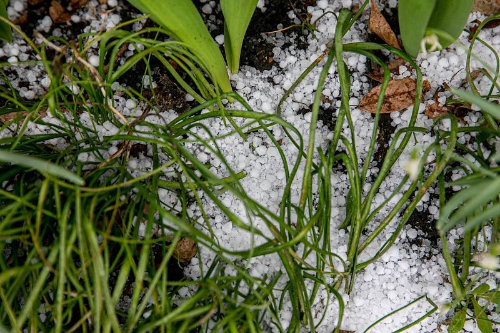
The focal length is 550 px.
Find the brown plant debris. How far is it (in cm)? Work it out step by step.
Position in the image: (392, 96)
Edge pixels: (358, 107), (430, 84)
Apparent span = sqrt((430 - 358)^2 + (107 - 84)^2) = 76 px
Real span: about 5.3 cm
Distance = focal length * real span / apparent span = 550 * 5.3 / 76 = 38.4 cm
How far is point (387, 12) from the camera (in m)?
0.393
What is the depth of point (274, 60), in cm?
39.4
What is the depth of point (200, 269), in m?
0.368
